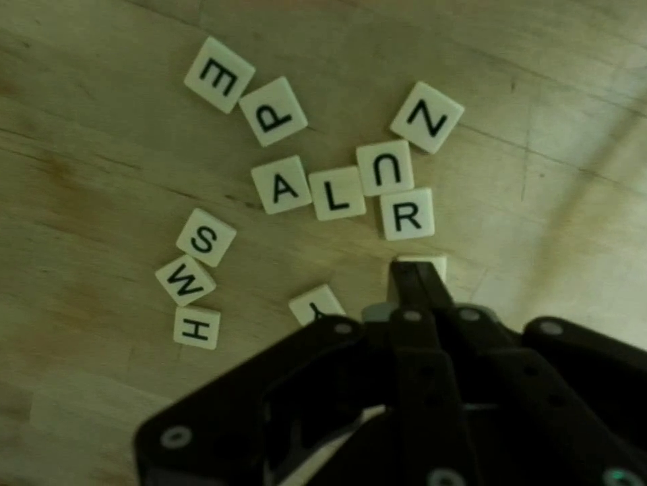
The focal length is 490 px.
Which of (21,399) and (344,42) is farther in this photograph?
(21,399)

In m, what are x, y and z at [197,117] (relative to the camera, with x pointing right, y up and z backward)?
(-0.046, 0.045, -0.179)

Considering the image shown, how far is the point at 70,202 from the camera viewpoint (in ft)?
0.65

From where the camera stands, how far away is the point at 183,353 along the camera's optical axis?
0.735 ft

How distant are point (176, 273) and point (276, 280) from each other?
4.1 cm

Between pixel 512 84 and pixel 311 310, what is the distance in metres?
0.11

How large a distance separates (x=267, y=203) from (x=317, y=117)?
0.04 meters

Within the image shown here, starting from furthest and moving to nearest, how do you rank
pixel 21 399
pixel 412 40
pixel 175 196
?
pixel 21 399
pixel 175 196
pixel 412 40

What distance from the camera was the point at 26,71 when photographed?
0.582 ft

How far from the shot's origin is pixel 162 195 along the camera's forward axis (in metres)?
0.19

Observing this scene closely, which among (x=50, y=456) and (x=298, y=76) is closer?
(x=298, y=76)

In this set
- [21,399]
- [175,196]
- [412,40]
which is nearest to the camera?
[412,40]

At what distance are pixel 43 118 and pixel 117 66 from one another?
37mm

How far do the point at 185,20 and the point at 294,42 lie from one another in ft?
0.12

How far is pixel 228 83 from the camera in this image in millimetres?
170

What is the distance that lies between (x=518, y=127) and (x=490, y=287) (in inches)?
2.48

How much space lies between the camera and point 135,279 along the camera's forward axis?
21.0 cm

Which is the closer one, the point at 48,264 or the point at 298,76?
the point at 298,76

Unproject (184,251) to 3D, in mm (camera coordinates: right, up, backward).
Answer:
(-57, -3, -202)

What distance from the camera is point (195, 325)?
212mm

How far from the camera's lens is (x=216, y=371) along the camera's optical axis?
22.6 centimetres

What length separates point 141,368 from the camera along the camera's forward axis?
0.23m

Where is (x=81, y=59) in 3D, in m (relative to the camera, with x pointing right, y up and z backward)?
(-0.086, 0.065, -0.174)
